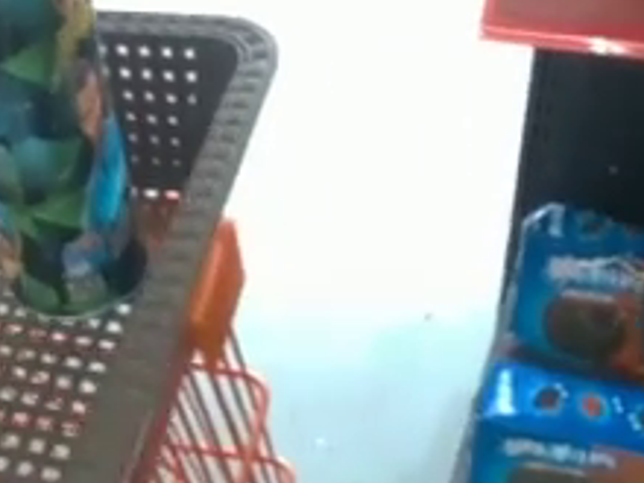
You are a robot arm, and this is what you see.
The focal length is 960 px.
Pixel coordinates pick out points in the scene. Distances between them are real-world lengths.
**What's the as-the-crow-flies distance from the spot at (30, 326) to the spot at (545, 405)? A rough figure will do. Tell me briefly.**
The distance is about 33 centimetres.

**Compute the depth of the spot at (30, 326) in camera coordinates. A rough figure will do. Tell me briefly.**
About 41 centimetres.

**I want to know how far the spot at (13, 256) is from the camera. A rough figure will do. Tell me briefly.**
38 centimetres from the camera.

**the depth at the spot at (622, 466)? A rough figure will do. Tell me briefly.**
It's about 58 centimetres away.

**I'd like the distance from the camera to the spot at (103, 92). A rough figure will do. Tell me briefly.**
Somewhere near 36 centimetres.

**Distance of the spot at (13, 256) relative to the spot at (622, 466)? A rough figure will do. Tell me briefly.**
Straight line: 39 centimetres.

**Give me the depth of the spot at (545, 405). A rough figure will do. Tell me briefly.**
The depth is 60 centimetres.

**Looking at this photo, is the spot at (109, 206) farther from the camera than the spot at (516, 428)?**
Nope

